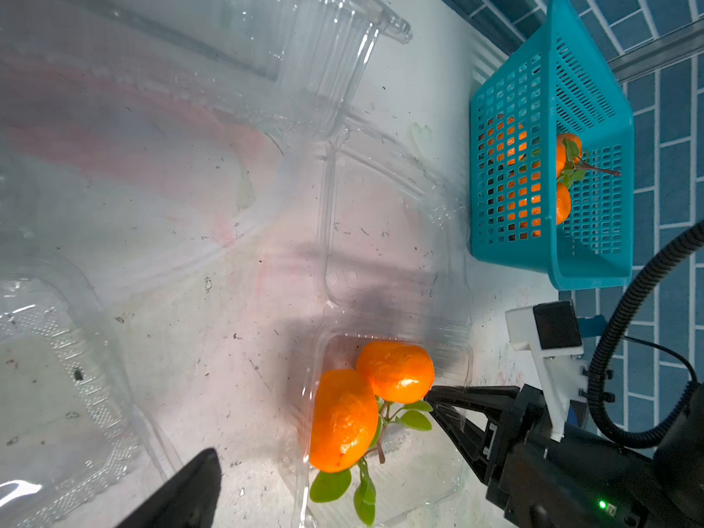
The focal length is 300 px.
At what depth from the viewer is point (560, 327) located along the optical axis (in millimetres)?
192

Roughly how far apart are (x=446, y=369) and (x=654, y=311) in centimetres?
45.9

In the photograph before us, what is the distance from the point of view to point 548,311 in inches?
7.73

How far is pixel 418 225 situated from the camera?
31.3 cm

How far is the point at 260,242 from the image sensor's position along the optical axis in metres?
0.214

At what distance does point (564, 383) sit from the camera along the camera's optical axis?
0.641 ft

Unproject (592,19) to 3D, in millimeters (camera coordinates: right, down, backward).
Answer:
(345, -326, -425)

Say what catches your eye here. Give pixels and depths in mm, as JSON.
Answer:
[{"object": "oranges", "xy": [364, 402], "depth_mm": 194}]

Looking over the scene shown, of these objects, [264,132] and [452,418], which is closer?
[264,132]

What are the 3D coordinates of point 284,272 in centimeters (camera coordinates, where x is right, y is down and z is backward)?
(-4.9, 0.7, -22.3)

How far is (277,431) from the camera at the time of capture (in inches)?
8.41

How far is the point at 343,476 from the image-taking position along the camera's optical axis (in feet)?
0.697

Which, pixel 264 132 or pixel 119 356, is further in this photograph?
pixel 264 132

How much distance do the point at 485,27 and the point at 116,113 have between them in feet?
1.503

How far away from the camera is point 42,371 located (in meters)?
0.148

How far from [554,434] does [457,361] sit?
145 mm

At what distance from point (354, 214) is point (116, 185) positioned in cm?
16.0
